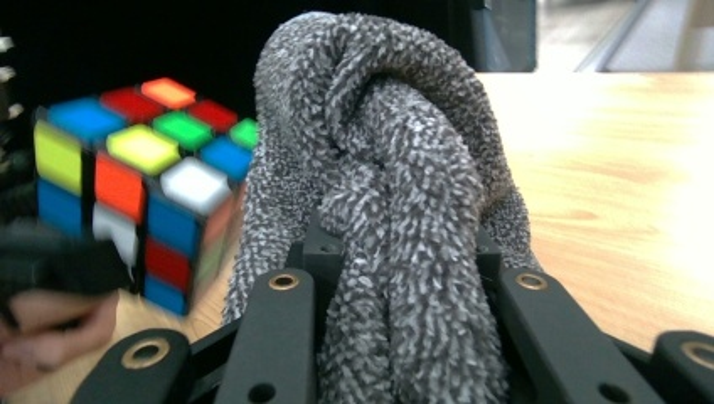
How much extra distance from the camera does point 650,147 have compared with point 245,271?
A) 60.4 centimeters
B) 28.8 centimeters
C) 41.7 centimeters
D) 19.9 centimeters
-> D
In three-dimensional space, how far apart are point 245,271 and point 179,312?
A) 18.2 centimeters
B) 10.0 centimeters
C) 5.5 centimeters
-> C
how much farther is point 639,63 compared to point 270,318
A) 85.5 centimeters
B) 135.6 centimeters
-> B
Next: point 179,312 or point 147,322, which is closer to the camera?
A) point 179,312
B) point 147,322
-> A
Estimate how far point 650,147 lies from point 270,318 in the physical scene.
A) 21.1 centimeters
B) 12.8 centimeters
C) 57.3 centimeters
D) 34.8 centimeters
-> D
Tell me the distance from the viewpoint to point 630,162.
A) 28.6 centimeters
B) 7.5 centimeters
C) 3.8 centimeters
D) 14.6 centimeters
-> A
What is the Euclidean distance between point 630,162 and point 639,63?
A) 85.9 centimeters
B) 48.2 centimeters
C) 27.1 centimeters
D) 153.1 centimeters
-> D
